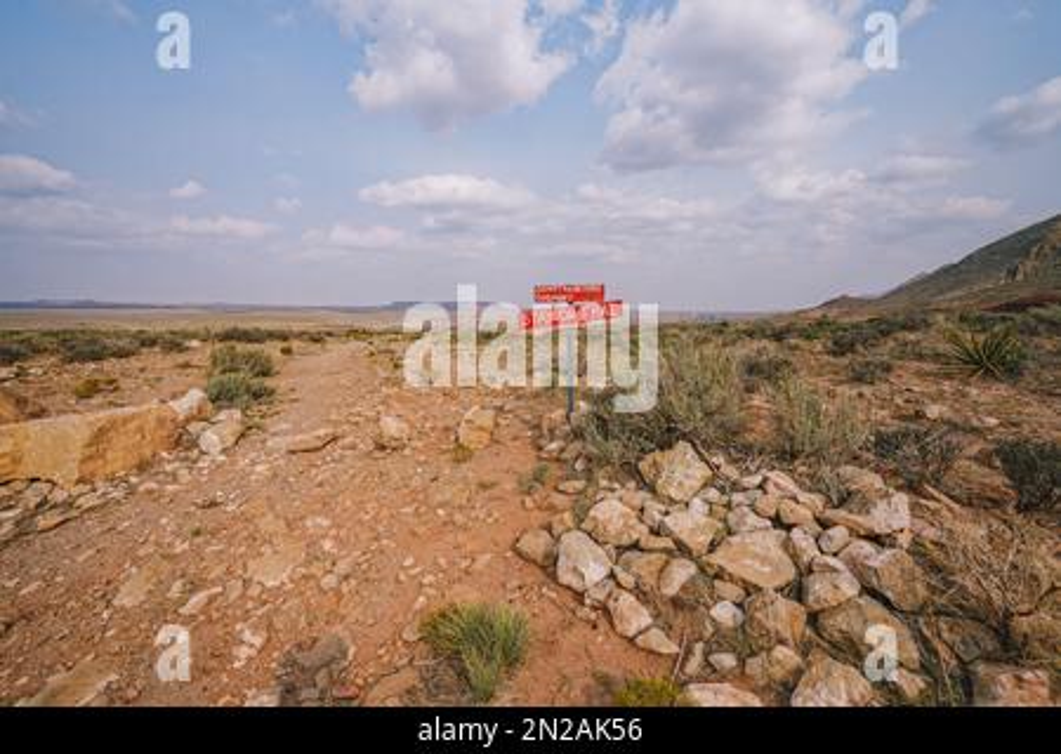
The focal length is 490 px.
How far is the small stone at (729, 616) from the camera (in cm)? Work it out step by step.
Opposite edges: (709, 614), (744, 614)
Real size: about 20.2 cm
Size in pixels = 744 - 709 = 35 px
Depth = focal length * real size / size in pixels = 490 * 20.2 / 35 = 282.8 cm
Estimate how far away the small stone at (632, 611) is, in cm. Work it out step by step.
Opposite edges: (610, 595), (646, 630)
Real size: about 29.6 cm
Size in pixels = sqrt((646 - 610)^2 + (630 - 595)^2) = 50 px
Depth = focal length * real size / size in pixels = 490 * 29.6 / 50 = 290.1 cm
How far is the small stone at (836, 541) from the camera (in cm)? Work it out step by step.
Opposite edges: (816, 540), (850, 540)
Real size: about 22.0 cm
Size in pixels = 850 - 816 = 34 px
Depth = focal length * real size / size in pixels = 490 * 22.0 / 34 = 317.1 cm
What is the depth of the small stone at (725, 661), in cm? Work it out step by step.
Opposite edges: (707, 661), (738, 661)
Real size: about 16.4 cm
Size in pixels = 738 - 707 = 31 px
Depth = focal length * real size / size in pixels = 490 * 16.4 / 31 = 259.2 cm
